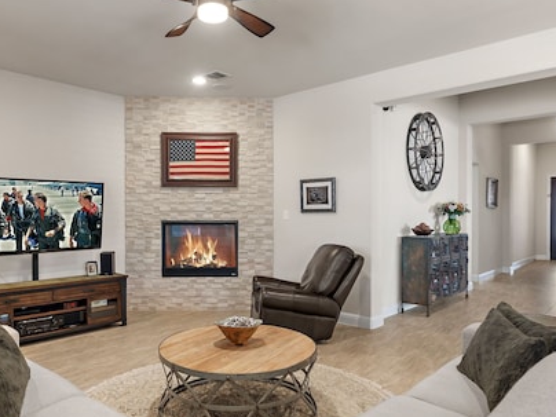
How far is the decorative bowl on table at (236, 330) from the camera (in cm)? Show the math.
Endpoints: (216, 324), (260, 324)
Real span ~ 26.9 cm
Span in pixels = 260 - 216 = 44 px
Focal length ~ 420 px
Distance from the camera = focal length * real span / span in pixels = 420 * 26.9 / 44 = 256.8 cm
